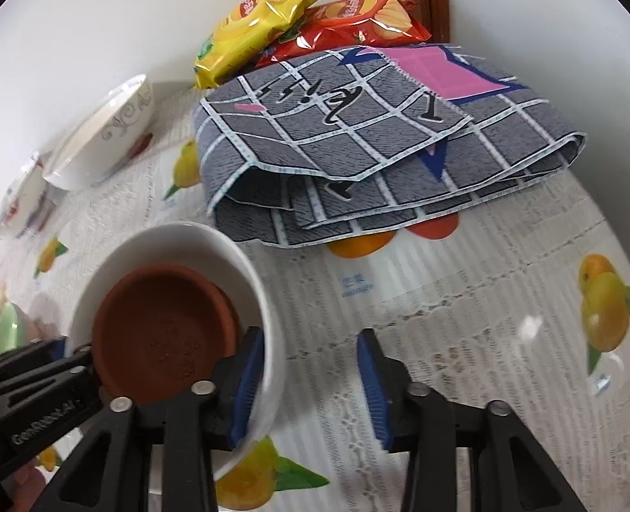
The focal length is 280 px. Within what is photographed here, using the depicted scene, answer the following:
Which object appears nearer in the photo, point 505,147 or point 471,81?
point 505,147

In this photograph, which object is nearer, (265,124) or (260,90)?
(265,124)

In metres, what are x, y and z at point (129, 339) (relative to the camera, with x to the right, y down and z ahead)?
(-0.089, 0.039, 0.109)

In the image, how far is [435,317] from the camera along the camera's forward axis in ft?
0.431

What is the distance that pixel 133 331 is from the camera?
0.364 ft

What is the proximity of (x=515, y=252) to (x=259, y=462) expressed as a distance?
7.28 inches

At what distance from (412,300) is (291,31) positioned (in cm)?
30.5

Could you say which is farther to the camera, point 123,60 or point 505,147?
point 123,60

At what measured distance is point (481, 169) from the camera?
0.141m

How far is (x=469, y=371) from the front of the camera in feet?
0.376

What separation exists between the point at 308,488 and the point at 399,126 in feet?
0.700

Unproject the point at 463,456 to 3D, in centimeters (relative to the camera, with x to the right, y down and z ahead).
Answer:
(7.3, 9.6, 9.6)

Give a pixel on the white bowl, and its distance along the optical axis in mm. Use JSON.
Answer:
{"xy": [197, 245], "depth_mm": 128}

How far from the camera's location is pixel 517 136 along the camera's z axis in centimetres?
13.1

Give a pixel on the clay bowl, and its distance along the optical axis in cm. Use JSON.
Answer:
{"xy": [160, 336], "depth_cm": 11.7}

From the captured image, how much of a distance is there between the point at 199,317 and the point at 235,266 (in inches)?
1.21

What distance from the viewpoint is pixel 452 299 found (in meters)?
0.134

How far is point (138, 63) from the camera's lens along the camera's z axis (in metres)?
0.295

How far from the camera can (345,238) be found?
0.526ft
